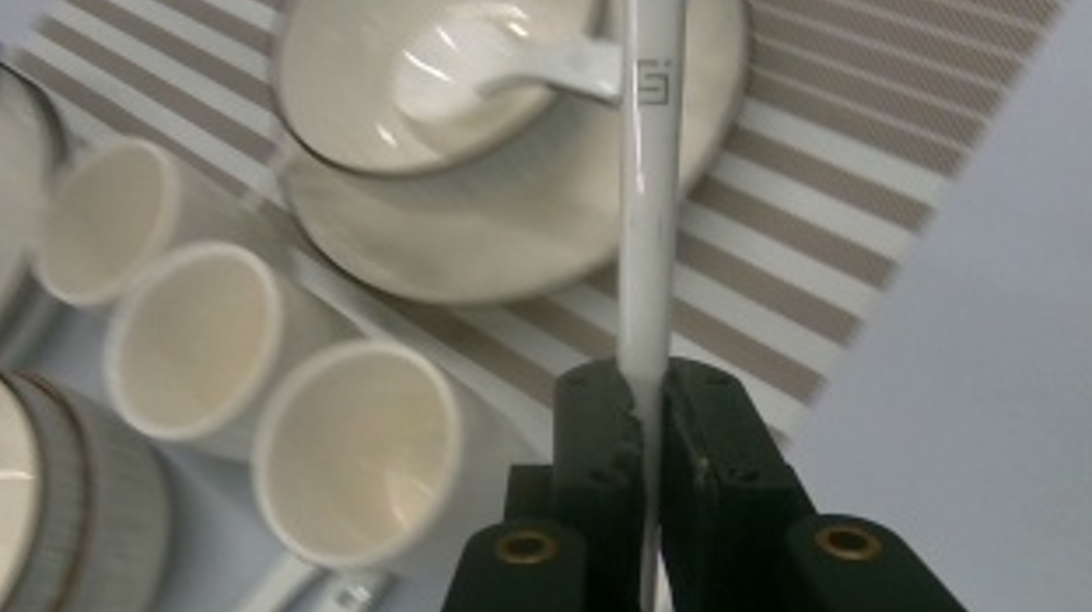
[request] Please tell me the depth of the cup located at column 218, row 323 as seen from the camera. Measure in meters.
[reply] 0.262m.
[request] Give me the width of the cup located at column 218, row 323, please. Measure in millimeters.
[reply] 62mm.
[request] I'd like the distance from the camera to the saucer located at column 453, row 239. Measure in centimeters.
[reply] 28.8cm.
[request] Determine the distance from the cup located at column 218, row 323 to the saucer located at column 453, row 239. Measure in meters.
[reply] 0.088m.
